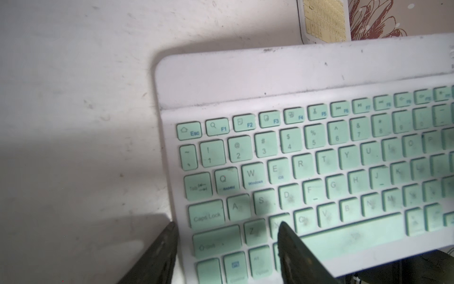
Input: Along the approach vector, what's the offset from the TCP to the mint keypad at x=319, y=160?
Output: 2.3cm
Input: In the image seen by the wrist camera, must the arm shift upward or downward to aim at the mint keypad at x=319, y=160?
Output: up
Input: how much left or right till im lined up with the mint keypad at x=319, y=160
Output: right: 6.0cm
